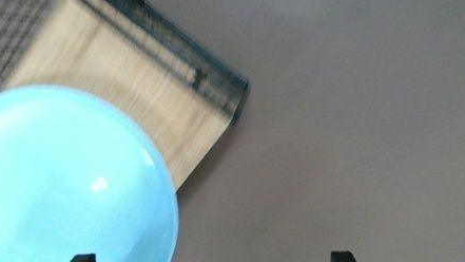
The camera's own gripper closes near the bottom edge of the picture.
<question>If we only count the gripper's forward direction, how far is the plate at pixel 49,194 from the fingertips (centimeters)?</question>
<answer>About 14.3 cm.</answer>
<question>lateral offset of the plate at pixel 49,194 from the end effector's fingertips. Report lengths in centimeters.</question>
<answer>13.3 cm to the left.</answer>
